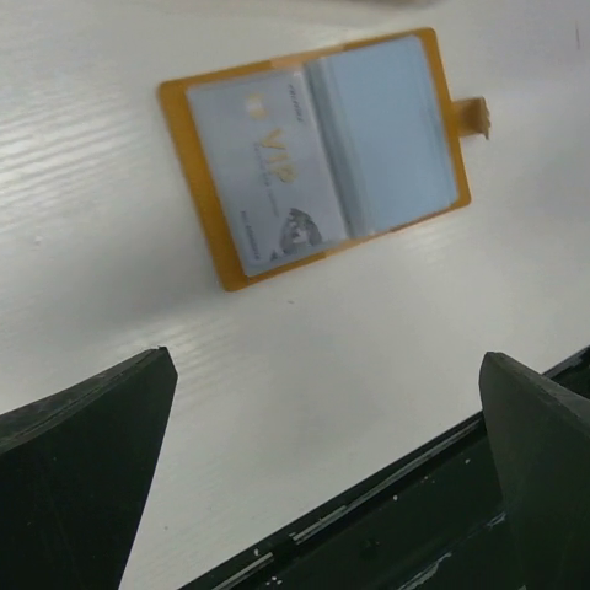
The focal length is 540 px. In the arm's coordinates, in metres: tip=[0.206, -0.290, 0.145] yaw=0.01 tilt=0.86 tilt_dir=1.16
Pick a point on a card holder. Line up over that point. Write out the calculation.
Card holder: at (314, 134)
Going straight down, the gripper lands at: (225, 301)
Offset right in the image ≈ 0.046 m
Offset up in the image ≈ 0.086 m
Image right, in the arm's axes = (cos(yaw), sin(yaw)) = (cos(0.01), sin(0.01)) = (1.000, 0.010)
Image up, in the arm's axes = (-sin(yaw), cos(yaw)) = (-0.010, 1.000)
Move = offset right × image right + offset up × image up = 0.046 × (1.000, 0.010) + 0.086 × (-0.010, 1.000) = (0.045, 0.086) m
Goal = tip + move = (0.206, -0.290) + (0.045, 0.086) = (0.251, -0.204) m
Distance to move = √(0.045² + 0.086²) = 0.097 m
Lined up to begin with (within 0.02 m)? 0.097 ≥ 0.02, so no
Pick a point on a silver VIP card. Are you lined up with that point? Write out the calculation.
Silver VIP card: at (252, 111)
Going straight down, the gripper lands at: (225, 301)
Offset right in the image ≈ 0.014 m
Offset up in the image ≈ 0.094 m
Image right, in the arm's axes = (cos(yaw), sin(yaw)) = (cos(0.01), sin(0.01)) = (1.000, 0.010)
Image up, in the arm's axes = (-sin(yaw), cos(yaw)) = (-0.010, 1.000)
Move = offset right × image right + offset up × image up = 0.014 × (1.000, 0.010) + 0.094 × (-0.010, 1.000) = (0.013, 0.094) m
Goal = tip + move = (0.206, -0.290) + (0.013, 0.094) = (0.219, -0.196) m
Distance to move = √(0.013² + 0.094²) = 0.095 m
Lined up (within 0.02 m)? 0.095 ≥ 0.02, so no
